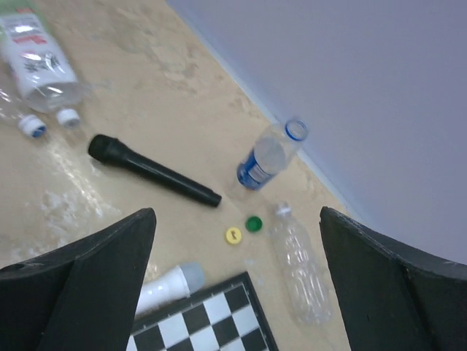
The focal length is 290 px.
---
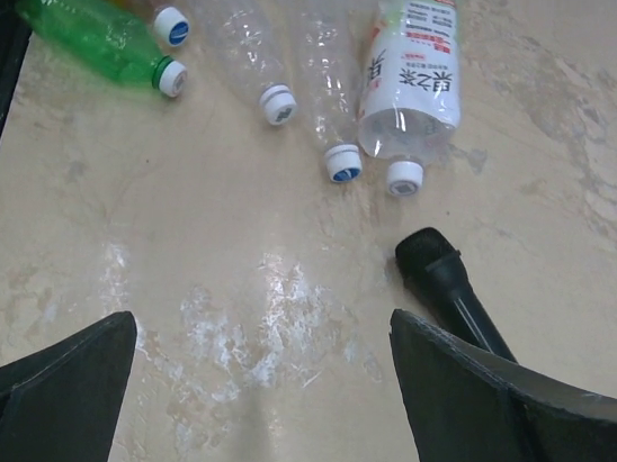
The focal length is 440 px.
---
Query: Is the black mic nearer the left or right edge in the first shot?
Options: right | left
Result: left
